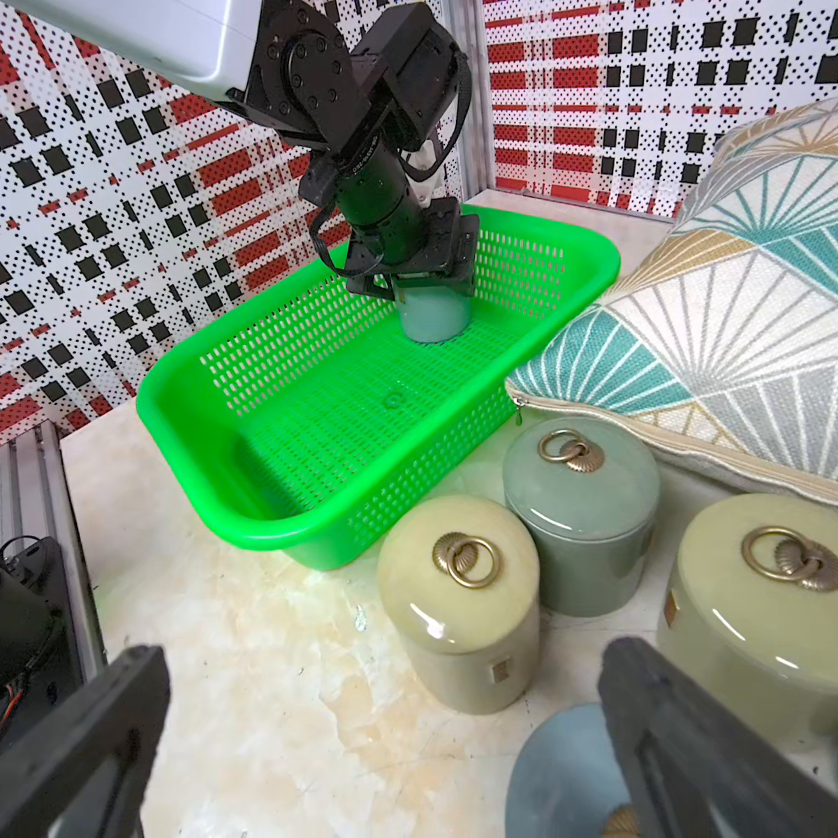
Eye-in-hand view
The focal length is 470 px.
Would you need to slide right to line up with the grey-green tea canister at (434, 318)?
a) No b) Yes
b)
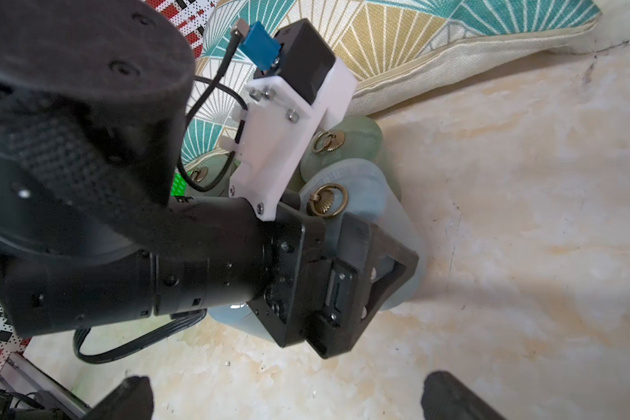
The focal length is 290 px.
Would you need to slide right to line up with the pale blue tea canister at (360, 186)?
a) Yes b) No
a)
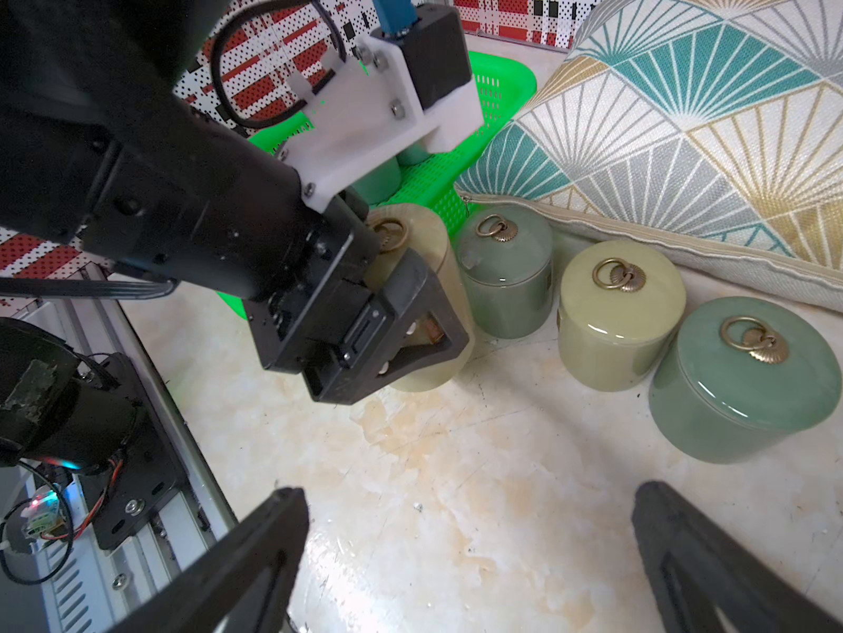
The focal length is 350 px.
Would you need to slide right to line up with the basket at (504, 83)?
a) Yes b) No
a)
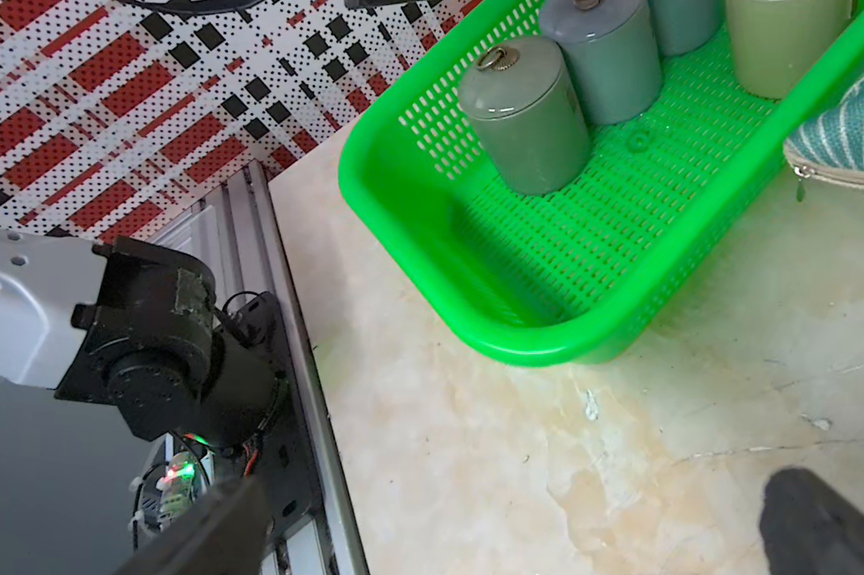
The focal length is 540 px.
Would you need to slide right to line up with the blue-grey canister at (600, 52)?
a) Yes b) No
a)
